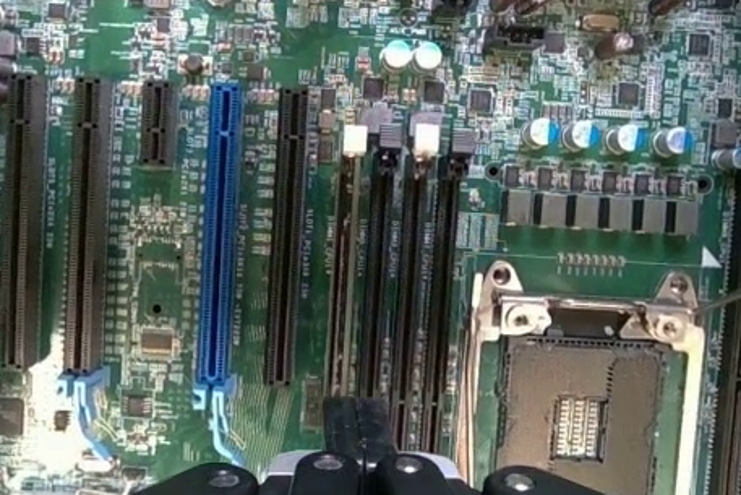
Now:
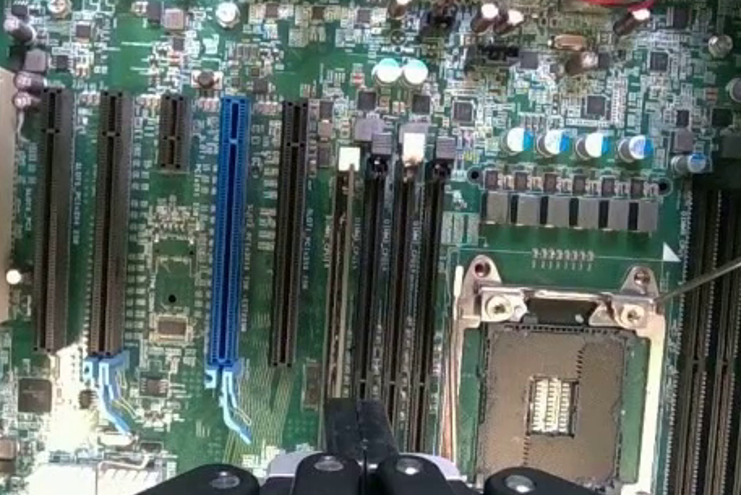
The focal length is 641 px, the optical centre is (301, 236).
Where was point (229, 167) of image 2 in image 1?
[219, 163]
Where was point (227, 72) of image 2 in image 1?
[218, 56]
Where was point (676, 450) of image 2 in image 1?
[717, 475]
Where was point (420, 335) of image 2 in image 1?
[433, 349]
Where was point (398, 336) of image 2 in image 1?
[408, 351]
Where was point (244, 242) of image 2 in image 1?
[236, 246]
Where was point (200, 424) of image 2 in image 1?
[188, 447]
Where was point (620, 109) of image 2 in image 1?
[655, 98]
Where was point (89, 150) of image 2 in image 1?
[64, 143]
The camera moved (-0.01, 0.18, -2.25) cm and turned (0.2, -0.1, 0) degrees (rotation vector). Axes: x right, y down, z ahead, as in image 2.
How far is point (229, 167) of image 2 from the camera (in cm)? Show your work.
Match in image 1: (219, 163)
Lens distortion: small
Without the rotation = (219, 163) rotated by (-0.2, 0.1, 0) degrees = (220, 165)
Shift in x = 220 − 229 = -9 px, too small to triangulate
Depth by eye ≈ 21.4 cm
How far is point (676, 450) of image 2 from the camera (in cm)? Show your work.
Match in image 1: (717, 475)
Lens distortion: small
Without the rotation = (717, 475) rotated by (-0.2, 0.1, 0) degrees = (719, 478)
Shift in x = 719 − 676 = 43 px
Pixels from centre = 719 − 301 = 418 px
Depth = (focal length × move right − pixels from centre × move ahead) / shift = (641 × (-0.01) − 418 × (-2.25)) / 43 = (-6.41 − (-940.5)) / 43 = 934.09 / 43 = 21.7 cm
